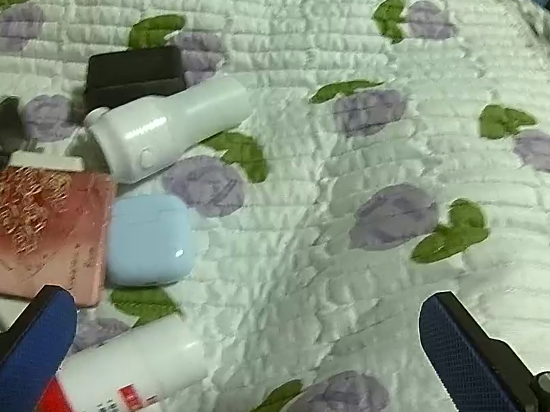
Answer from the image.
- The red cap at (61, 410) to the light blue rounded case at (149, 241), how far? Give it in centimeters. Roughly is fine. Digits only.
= 9
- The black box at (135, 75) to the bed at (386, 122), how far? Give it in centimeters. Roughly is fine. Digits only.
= 16
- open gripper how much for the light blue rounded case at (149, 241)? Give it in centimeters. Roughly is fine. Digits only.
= 4
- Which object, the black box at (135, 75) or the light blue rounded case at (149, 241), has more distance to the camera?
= black box
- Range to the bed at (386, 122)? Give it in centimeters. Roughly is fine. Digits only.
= 25
